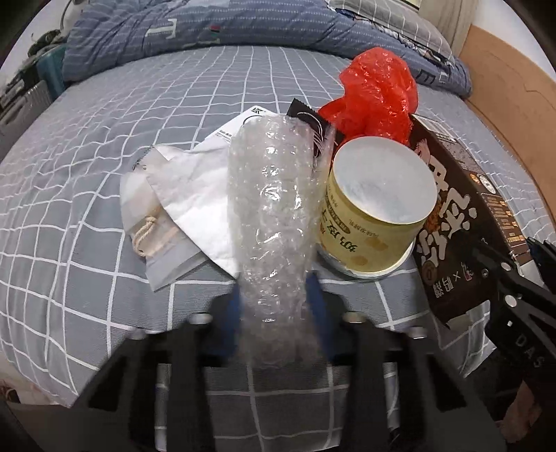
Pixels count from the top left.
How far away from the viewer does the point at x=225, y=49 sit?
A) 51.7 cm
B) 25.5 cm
A)
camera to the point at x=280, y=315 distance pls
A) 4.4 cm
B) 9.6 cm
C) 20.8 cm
B)
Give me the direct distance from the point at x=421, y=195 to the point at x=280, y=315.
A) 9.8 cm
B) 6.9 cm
A)
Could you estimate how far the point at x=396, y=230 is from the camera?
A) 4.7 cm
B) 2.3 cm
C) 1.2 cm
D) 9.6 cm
D)
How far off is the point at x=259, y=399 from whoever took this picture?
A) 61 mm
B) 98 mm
B)
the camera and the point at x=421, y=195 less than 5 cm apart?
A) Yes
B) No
B)
